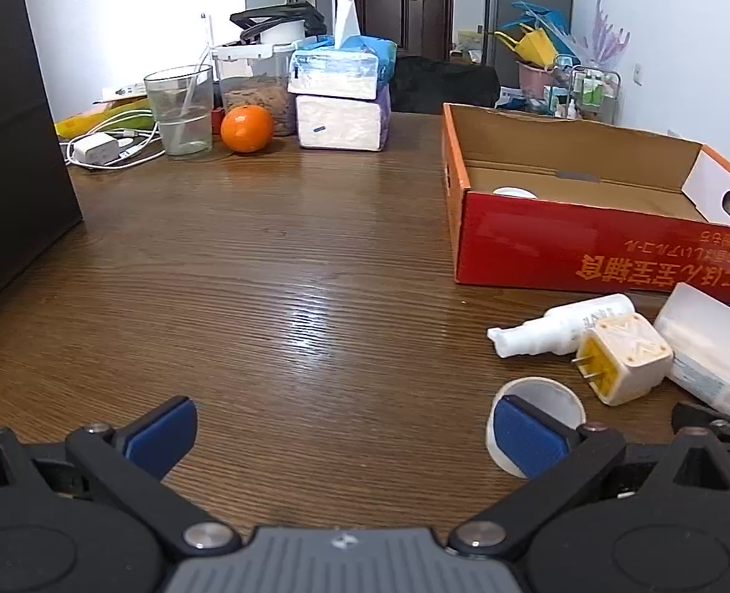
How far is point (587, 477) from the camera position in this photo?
75mm

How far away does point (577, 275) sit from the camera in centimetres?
30.4

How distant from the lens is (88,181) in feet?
1.59

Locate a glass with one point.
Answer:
(178,109)

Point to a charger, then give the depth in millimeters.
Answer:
(96, 148), 502 millimeters

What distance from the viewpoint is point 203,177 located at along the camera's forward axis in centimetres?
47.7

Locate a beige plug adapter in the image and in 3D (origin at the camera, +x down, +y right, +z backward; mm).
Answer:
(623, 352), at (30, 139, -222)

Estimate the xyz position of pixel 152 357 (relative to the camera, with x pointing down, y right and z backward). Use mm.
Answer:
(38, -128, -261)

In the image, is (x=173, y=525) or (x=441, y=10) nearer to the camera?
(x=173, y=525)

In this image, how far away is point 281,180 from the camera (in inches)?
18.18

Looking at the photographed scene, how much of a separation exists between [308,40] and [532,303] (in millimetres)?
441

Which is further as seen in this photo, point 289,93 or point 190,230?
point 289,93

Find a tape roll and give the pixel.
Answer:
(532, 398)

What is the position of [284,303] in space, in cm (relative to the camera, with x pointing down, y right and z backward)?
(0.4, -5.3, -30.5)

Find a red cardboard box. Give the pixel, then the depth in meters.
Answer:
(623, 243), 0.282 meters

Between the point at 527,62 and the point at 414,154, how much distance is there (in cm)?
244.8

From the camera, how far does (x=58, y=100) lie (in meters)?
2.76

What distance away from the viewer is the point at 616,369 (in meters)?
0.22

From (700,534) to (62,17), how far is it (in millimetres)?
3755

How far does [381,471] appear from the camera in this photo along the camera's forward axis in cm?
20.7

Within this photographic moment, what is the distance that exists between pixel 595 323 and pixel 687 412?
0.257ft

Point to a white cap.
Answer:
[514,193]

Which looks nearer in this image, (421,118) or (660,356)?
(660,356)
